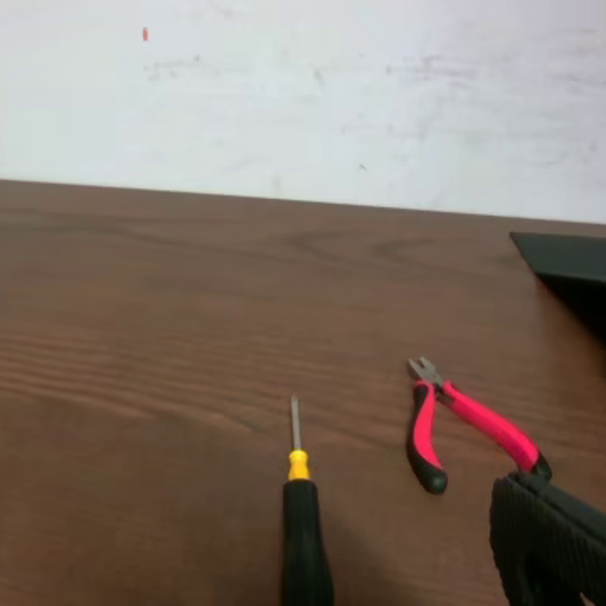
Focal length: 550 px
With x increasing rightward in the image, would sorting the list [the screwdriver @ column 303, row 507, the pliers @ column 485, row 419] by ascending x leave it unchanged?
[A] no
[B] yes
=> B
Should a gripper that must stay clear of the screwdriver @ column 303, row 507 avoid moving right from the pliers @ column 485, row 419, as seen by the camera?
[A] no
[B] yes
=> A
